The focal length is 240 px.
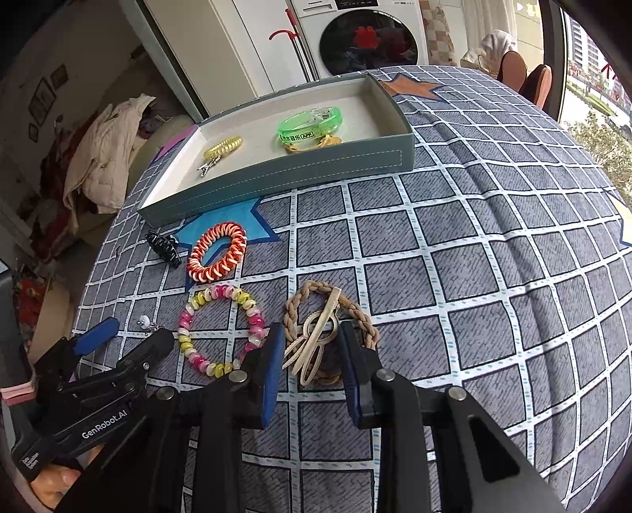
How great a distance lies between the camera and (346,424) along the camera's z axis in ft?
0.339

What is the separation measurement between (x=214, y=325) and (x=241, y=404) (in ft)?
0.327

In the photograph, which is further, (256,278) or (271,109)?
(271,109)

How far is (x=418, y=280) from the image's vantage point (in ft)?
0.432

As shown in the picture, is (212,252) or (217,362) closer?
(217,362)

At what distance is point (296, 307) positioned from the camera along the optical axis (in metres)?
0.142

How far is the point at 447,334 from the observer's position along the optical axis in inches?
4.36

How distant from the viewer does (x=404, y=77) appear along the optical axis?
0.300 m

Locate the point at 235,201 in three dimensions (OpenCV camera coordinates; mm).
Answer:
(-70, -65, 216)

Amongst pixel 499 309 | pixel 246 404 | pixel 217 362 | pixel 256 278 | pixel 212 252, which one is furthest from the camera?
pixel 212 252

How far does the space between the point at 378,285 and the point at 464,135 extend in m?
0.192

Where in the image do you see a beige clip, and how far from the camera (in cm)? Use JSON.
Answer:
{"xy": [327, 332], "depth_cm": 13.1}

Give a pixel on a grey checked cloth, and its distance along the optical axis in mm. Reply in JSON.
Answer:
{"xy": [493, 276], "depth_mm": 116}

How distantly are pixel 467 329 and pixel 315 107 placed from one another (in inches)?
13.04

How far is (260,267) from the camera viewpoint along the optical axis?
17.1 cm

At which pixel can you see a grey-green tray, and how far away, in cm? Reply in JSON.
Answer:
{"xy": [300, 173], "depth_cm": 18.7}

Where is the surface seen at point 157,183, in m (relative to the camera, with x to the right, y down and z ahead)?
(-0.195, -0.111, 0.254)

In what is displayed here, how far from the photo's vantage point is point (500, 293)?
4.33 inches

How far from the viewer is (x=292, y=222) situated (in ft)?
0.600

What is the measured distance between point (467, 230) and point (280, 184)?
15.2 centimetres
